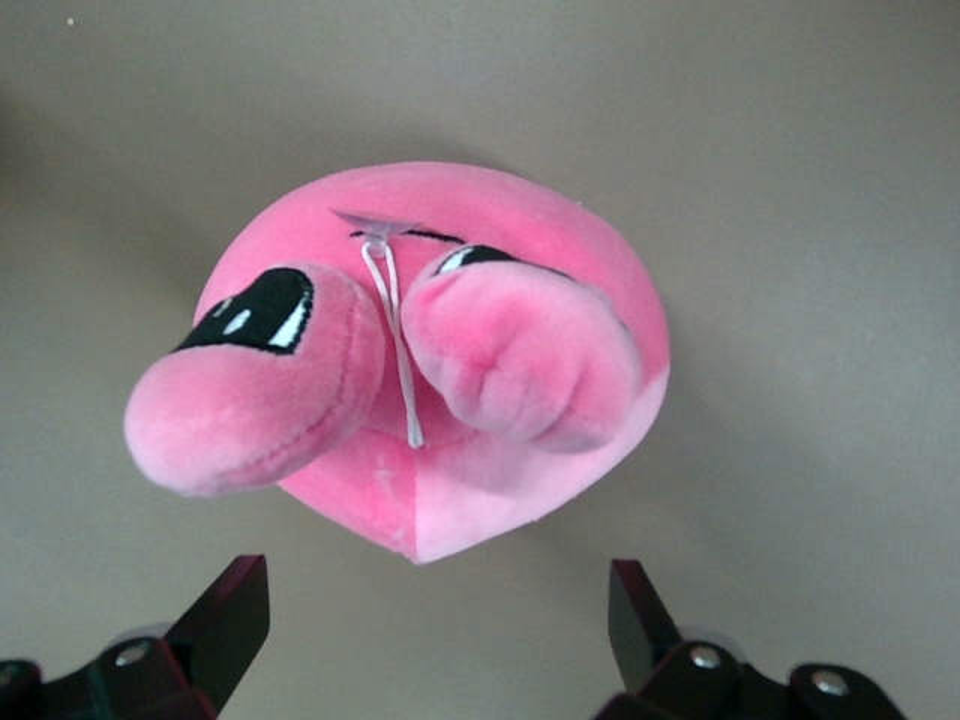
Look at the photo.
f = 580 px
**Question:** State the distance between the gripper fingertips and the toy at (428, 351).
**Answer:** 74 mm.

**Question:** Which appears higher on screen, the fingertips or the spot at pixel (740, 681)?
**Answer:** The fingertips.

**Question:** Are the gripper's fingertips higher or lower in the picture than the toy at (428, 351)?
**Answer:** Lower.

